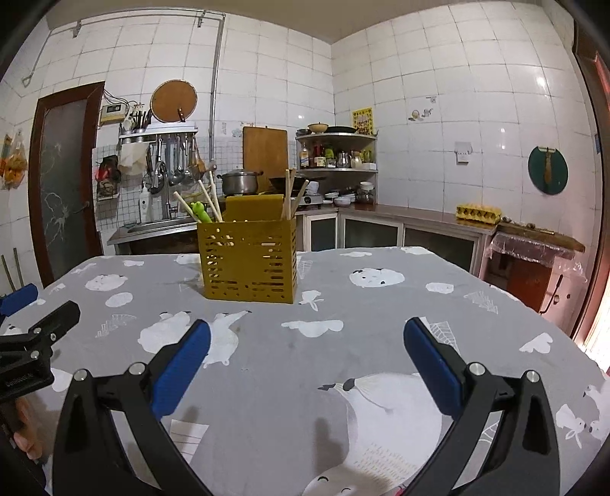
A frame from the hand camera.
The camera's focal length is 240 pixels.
- closest to lens, the spot at x=127, y=287 or the spot at x=363, y=191: spot at x=127, y=287
- estimated 3D distance, the spot at x=127, y=287 to the spot at x=363, y=191 (cm): 197.9
- camera range to the spot at x=405, y=312 (cm): 31.8
- farthest of the spot at x=463, y=147 and the spot at x=165, y=229: spot at x=463, y=147
- the spot at x=248, y=231 depth value (cm): 33.7
- Euclidean distance the spot at x=199, y=171 to the spot at x=405, y=312 (cm): 163.4
- the spot at x=199, y=171 z-depth (cm): 150.1
